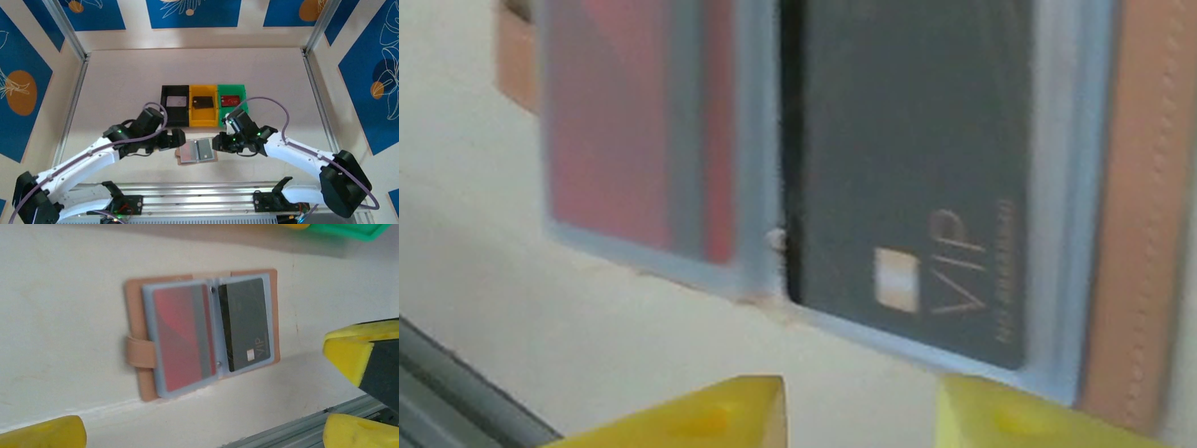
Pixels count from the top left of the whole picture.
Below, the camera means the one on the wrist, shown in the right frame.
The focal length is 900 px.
What's the fingertip-to-target distance if the target is the red credit card at (631, 56) (cm)? ~11.8 centimetres
Along the line the hand is pointing, how far ahead of the fingertips does the dark credit card at (911, 90) lie (cm)? ~6.9 centimetres
Determine the vertical component, in the gripper camera image, of the dark credit card at (911, 90)'s offset from the gripper's pointing line. In cm, please. 0.5 centimetres up
